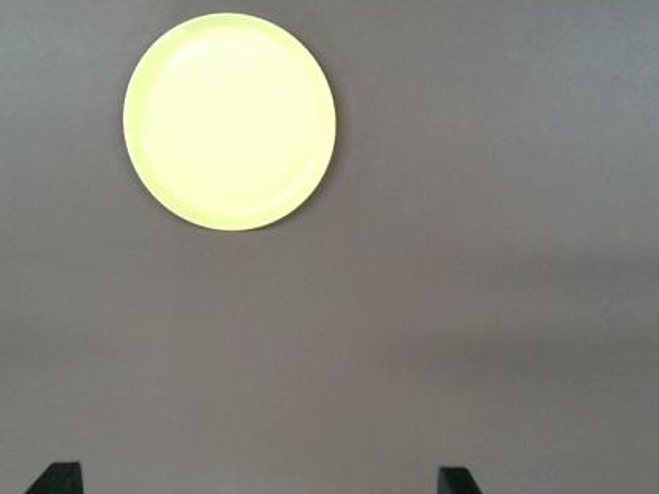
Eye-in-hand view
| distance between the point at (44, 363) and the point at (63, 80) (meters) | 0.27 |
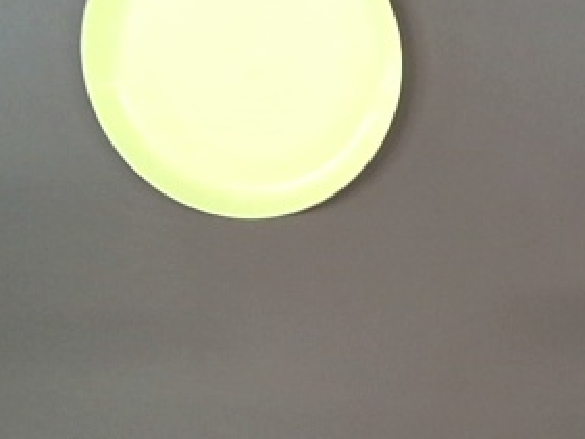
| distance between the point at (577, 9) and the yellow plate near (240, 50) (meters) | 0.20 |
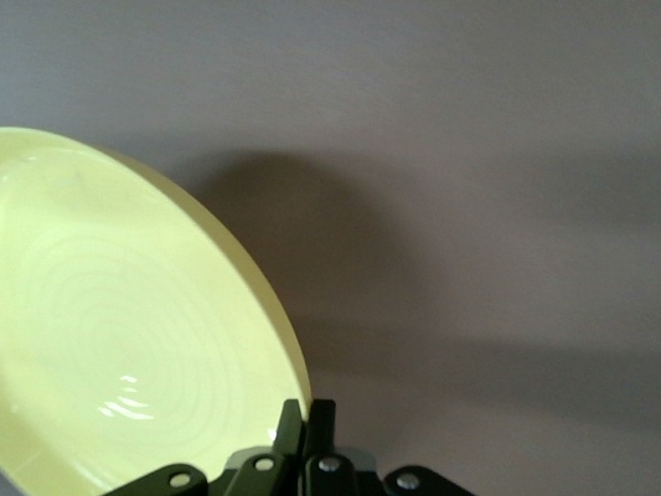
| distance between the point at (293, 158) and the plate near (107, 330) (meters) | 0.11 |
